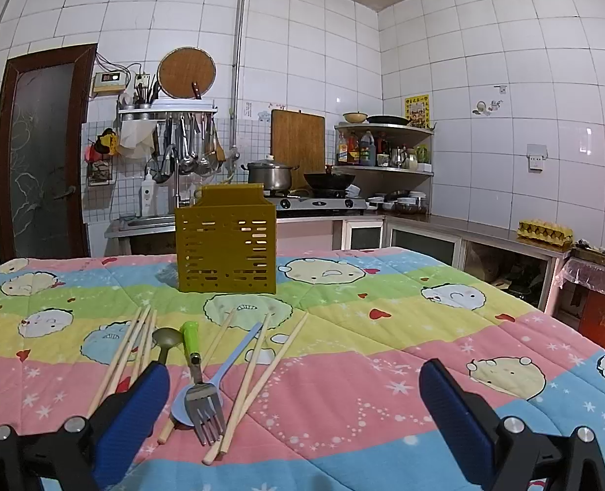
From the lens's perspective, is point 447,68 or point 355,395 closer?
point 355,395

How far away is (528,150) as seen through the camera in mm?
1436

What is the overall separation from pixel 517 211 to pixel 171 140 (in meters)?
2.143

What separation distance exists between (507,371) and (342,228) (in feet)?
4.833

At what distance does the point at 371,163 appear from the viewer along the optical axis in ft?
7.126

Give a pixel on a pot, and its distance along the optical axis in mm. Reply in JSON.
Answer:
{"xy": [270, 174], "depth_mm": 1589}

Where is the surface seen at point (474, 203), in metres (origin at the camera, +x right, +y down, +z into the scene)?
(1.188, -0.315, 1.849)

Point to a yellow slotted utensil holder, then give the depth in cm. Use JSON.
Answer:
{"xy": [226, 250], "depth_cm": 43.5}

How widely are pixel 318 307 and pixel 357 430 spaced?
0.706 feet

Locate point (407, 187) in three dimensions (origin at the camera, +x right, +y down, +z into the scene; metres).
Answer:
(0.849, -0.484, 2.332)

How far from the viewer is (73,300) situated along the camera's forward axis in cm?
36.5

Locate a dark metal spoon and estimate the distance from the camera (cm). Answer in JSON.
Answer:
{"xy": [167, 341], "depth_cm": 28.5}

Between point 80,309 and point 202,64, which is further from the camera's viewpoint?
point 202,64

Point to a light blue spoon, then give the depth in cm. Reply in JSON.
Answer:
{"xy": [226, 368], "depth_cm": 24.3}

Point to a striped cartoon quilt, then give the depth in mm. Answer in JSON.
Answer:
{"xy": [390, 343], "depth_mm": 293}

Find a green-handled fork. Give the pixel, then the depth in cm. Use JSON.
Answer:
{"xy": [200, 382], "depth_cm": 21.9}

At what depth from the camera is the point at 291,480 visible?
135mm

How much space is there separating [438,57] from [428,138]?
697 mm

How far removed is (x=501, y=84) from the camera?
1492 millimetres

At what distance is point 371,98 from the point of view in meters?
2.377

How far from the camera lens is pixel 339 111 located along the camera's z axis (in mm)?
2223

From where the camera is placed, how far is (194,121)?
161.0 cm

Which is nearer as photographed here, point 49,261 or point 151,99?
point 49,261
